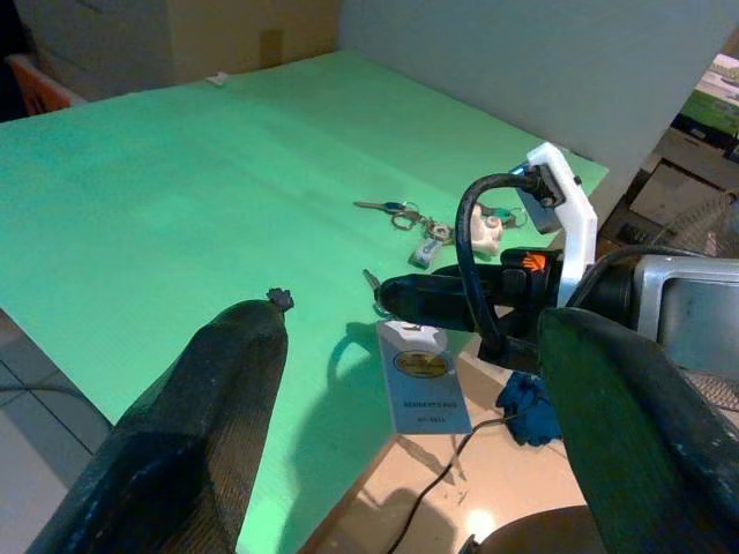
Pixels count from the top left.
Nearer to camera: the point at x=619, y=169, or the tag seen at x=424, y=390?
The tag seen at x=424, y=390.
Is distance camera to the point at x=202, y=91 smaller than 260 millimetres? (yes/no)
No.
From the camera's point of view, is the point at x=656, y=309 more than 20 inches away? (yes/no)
No.
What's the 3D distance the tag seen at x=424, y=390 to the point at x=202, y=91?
~47.2 centimetres.
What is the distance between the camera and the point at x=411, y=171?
~50.4 centimetres.
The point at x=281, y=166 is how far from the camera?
~46.3 centimetres.
